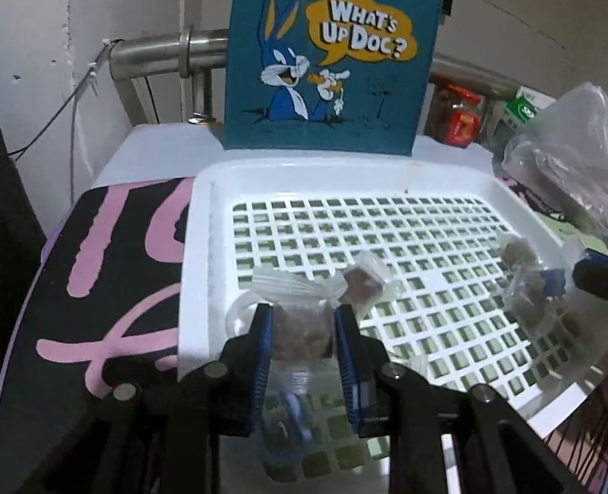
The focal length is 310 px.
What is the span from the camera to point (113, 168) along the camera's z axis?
297 mm

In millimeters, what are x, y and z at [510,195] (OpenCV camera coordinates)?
(225, -54, 273)

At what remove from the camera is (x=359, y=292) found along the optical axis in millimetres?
169

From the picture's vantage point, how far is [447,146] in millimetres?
464

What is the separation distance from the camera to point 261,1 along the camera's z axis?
0.817 feet

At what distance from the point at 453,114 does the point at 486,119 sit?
133 mm

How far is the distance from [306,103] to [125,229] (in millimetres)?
254

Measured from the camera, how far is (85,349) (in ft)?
0.459

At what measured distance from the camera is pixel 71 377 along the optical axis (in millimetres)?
124

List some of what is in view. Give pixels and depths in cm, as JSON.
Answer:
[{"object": "white slotted tray", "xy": [436, 175], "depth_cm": 29.0}]

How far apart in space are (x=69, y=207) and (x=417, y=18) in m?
0.519

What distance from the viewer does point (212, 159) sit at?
0.328 m

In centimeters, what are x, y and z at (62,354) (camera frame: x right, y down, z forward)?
(-14.6, 6.7, 13.2)

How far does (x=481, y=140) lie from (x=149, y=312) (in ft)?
2.049

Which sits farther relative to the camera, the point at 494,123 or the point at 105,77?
the point at 494,123

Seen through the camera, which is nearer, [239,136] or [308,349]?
[308,349]

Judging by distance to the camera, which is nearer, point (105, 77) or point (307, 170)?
point (307, 170)

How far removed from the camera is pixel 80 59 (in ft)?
0.733
